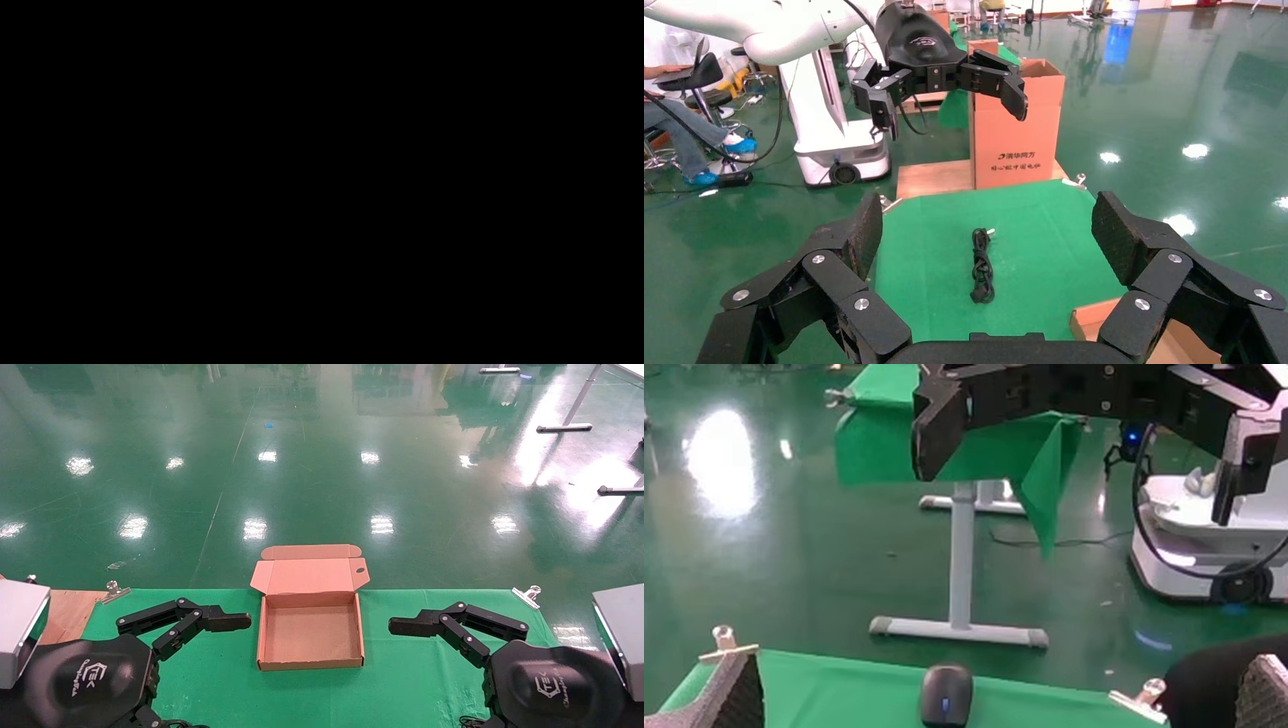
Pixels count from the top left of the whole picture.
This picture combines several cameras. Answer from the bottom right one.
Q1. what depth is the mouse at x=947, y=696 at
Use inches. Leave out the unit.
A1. 33.2

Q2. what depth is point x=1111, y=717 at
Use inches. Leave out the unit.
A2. 34.5

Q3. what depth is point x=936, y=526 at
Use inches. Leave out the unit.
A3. 123.6

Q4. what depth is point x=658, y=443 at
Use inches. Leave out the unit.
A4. 151.4

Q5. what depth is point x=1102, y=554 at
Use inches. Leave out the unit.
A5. 115.0

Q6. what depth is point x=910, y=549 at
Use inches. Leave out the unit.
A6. 117.1

